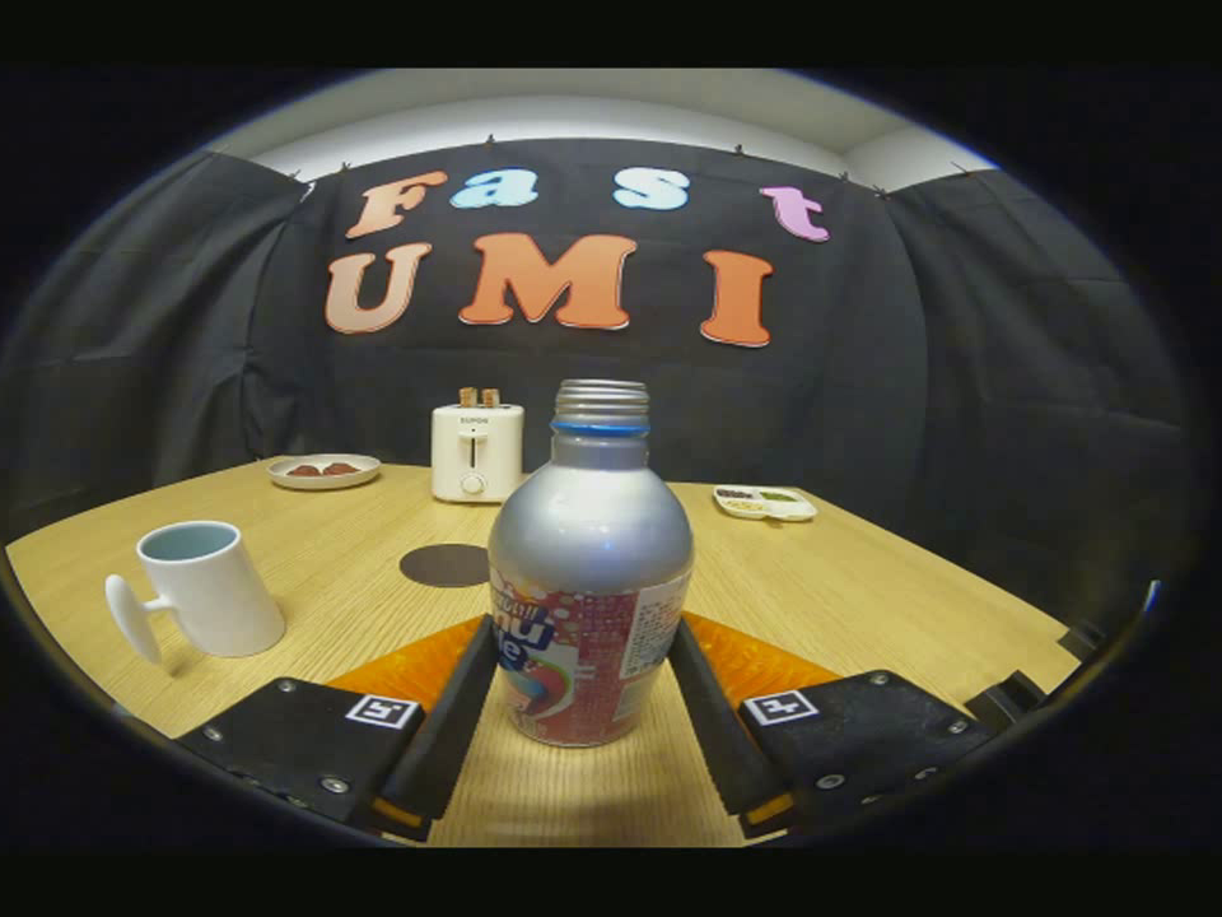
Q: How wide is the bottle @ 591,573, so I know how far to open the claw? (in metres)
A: 0.062 metres
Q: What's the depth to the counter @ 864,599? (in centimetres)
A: 30.1 centimetres
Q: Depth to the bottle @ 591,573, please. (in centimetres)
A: 10.6 centimetres
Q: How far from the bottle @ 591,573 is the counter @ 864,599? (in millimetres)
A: 361 millimetres
